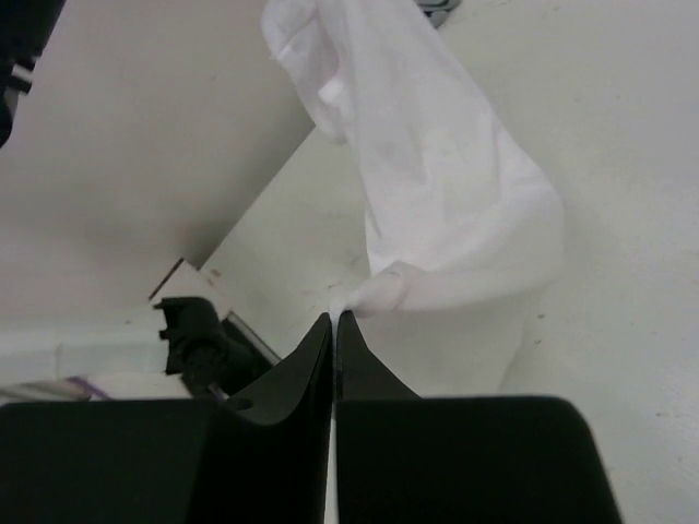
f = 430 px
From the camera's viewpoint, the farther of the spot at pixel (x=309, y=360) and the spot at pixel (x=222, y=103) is the spot at pixel (x=222, y=103).
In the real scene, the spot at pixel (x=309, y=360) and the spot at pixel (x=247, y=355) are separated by 0.473m, point to point.
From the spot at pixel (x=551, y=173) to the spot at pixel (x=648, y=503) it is 0.340m.
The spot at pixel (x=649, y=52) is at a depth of 0.515m.
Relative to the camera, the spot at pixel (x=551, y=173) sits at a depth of 0.501m.
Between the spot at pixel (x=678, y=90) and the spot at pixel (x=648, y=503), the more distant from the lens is the spot at pixel (x=678, y=90).
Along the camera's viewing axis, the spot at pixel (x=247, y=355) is 0.549m out.
